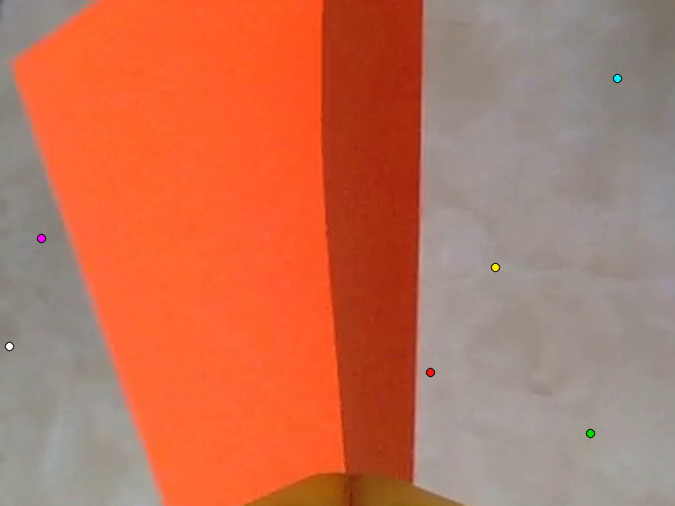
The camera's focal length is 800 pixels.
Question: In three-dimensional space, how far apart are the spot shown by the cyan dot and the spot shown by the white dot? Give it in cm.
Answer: approx 36.1 cm

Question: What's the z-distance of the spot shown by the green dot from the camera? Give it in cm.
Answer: That's 25.4 cm.

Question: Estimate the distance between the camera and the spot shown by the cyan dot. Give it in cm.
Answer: 27.6 cm.

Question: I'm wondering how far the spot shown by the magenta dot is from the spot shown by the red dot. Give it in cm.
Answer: I get 27.7 cm.

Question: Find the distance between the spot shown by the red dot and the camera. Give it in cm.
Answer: Depth: 29.4 cm.

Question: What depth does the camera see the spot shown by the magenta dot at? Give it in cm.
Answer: I'd say 47.0 cm.

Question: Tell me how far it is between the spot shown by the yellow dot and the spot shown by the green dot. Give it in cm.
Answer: I'd say 6.6 cm.

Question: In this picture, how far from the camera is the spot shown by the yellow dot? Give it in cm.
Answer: The spot shown by the yellow dot sits about 28.8 cm away.

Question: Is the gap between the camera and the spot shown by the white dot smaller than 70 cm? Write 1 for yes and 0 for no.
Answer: 1

